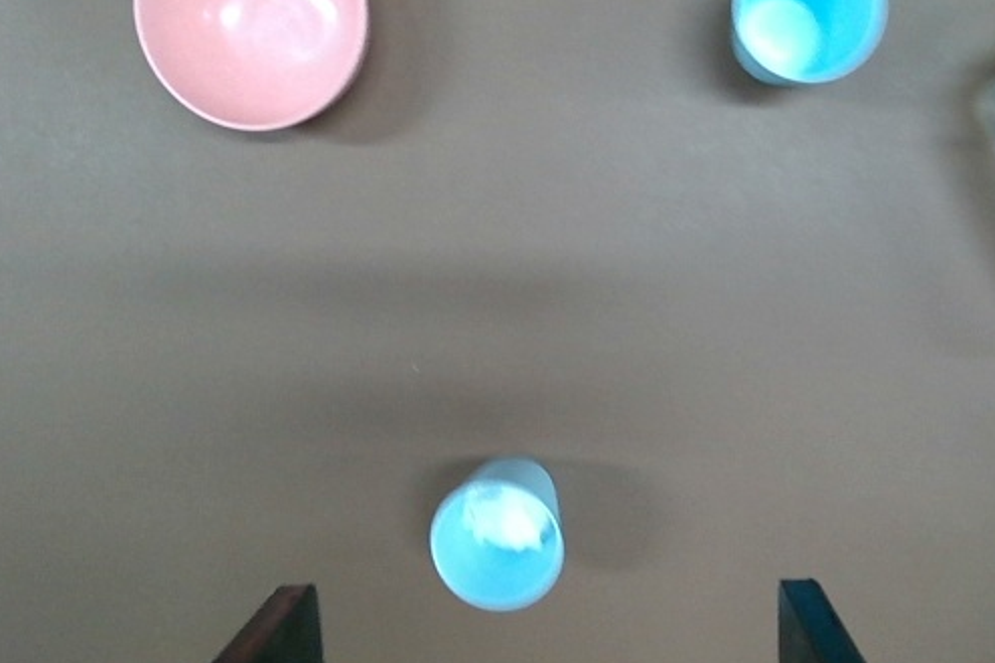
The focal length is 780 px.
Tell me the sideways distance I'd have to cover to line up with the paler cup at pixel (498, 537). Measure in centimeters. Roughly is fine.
From here, 5 cm left.

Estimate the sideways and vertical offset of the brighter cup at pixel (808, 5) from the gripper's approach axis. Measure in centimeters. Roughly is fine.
It's 14 cm right and 21 cm up in the gripper's frame.

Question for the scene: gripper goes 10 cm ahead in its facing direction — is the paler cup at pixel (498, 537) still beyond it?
Yes.

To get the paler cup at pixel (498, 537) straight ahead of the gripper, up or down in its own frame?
In the end effector's frame, pointing straight at the paler cup at pixel (498, 537) requires the gripper to move down.

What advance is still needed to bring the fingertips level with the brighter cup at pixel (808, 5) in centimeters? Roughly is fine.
Roughly 34 cm.

